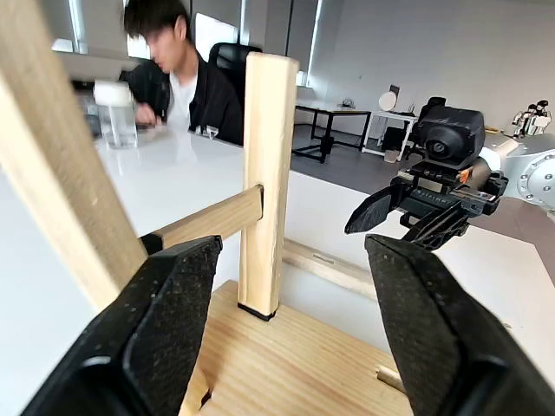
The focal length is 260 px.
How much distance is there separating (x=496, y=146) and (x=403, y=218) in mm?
123

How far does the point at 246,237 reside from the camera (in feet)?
0.704

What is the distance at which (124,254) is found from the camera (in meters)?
0.099

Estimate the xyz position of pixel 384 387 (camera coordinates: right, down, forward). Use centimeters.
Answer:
(7.3, 11.9, 19.1)

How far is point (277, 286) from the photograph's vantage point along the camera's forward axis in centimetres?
23.1

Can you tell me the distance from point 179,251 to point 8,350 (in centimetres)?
24.7

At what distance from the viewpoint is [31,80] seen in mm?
67

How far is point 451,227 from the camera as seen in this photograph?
0.768 feet

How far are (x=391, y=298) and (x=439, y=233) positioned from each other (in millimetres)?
184

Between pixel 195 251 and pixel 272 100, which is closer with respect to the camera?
pixel 195 251

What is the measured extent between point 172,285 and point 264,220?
0.466ft

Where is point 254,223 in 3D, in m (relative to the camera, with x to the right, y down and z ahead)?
(-0.024, -0.001, 0.207)

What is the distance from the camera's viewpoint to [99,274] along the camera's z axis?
96 millimetres

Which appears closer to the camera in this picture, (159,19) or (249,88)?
(249,88)

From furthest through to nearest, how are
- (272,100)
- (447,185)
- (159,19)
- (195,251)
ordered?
1. (159,19)
2. (447,185)
3. (272,100)
4. (195,251)

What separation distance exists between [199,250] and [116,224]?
0.038 meters

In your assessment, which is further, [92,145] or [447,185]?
[447,185]

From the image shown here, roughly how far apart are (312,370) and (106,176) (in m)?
0.182

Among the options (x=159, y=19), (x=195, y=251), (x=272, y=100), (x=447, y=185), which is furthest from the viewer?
(x=159, y=19)

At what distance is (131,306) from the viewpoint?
0.182 feet

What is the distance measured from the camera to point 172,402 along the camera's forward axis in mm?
61

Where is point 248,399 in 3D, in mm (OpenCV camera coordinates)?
(-23, 114, 170)

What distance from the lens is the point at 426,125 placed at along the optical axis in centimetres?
22.6
